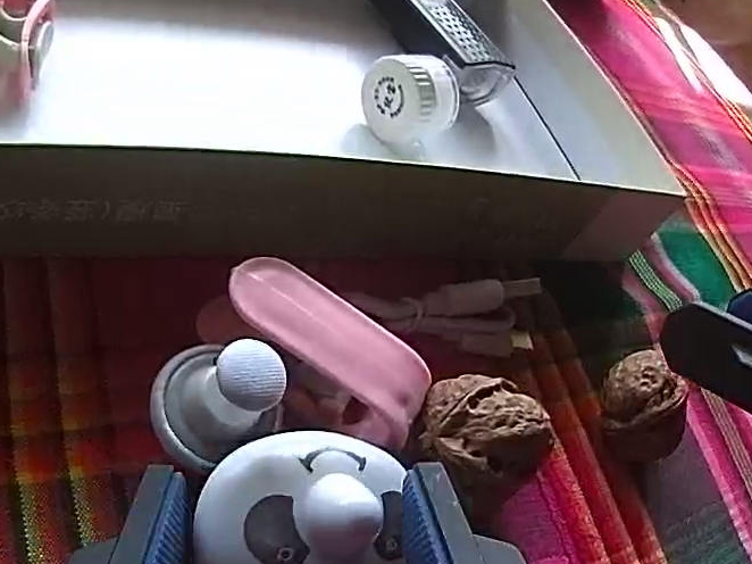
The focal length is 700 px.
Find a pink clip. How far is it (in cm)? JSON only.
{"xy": [276, 299], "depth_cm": 13.4}
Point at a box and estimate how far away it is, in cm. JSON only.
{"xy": [193, 115], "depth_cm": 19.4}
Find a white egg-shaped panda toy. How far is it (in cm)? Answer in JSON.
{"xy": [294, 525], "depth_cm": 11.0}
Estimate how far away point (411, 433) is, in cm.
14.0
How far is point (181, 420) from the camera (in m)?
0.128
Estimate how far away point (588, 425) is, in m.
0.174
